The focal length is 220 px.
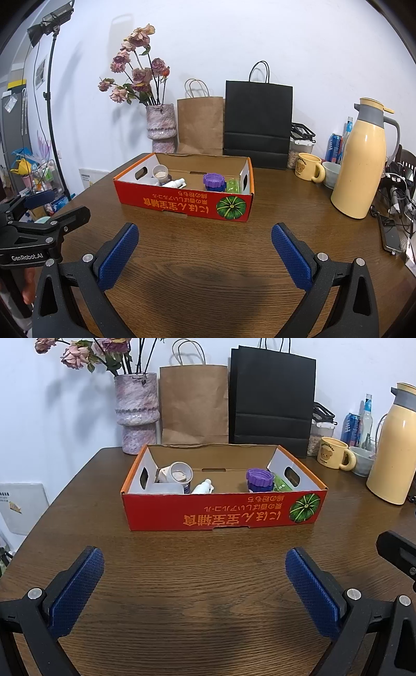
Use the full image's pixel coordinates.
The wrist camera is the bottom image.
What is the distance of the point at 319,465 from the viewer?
0.60 metres

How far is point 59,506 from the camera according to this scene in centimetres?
36.0

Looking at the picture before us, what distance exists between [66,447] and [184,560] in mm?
679

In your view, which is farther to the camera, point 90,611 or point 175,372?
point 175,372

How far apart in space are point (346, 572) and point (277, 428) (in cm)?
46.1

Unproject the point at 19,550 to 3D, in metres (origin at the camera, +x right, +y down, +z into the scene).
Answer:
(-0.306, 0.083, 0.249)

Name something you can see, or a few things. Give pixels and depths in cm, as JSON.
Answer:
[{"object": "purple-lidded jar", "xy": [260, 480], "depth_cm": 38.3}]

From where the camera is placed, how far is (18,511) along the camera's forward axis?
773mm

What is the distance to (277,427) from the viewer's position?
1.911 ft

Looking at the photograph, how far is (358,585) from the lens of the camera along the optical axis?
238 millimetres

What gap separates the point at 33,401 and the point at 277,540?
0.89 metres

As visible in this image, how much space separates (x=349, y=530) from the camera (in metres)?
0.34

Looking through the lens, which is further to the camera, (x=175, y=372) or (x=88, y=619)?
(x=175, y=372)

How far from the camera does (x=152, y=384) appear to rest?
1.643 ft

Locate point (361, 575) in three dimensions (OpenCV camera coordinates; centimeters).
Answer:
(23.1, 11.0, 25.2)

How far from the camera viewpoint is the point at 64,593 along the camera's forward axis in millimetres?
64

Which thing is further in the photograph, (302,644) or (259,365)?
(259,365)

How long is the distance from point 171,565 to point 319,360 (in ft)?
2.61
